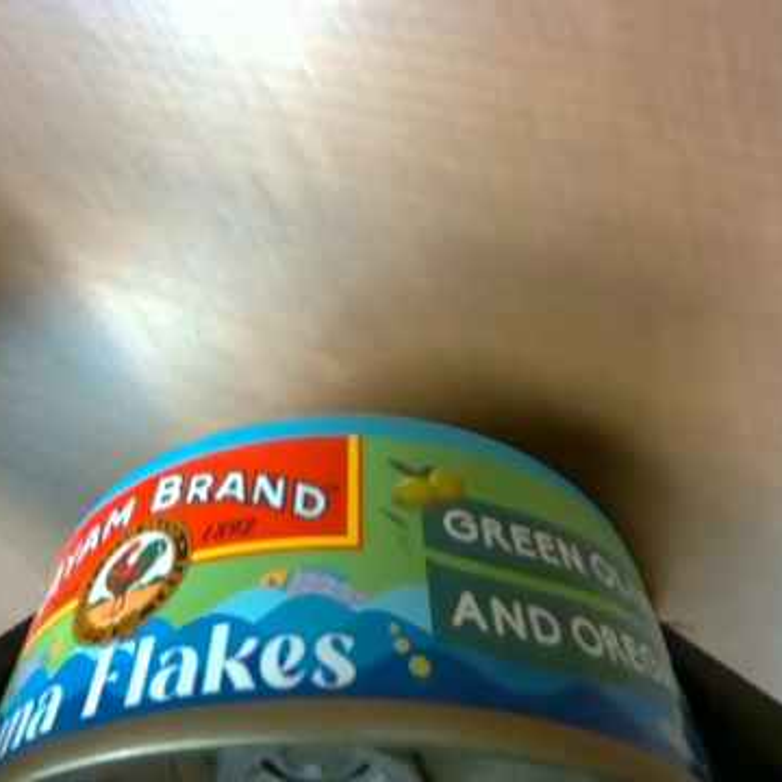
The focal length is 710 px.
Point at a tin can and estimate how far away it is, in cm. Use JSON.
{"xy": [348, 607], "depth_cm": 5.8}
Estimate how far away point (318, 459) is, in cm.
7.0
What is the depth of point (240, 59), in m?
0.079
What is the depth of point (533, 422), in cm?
8.7
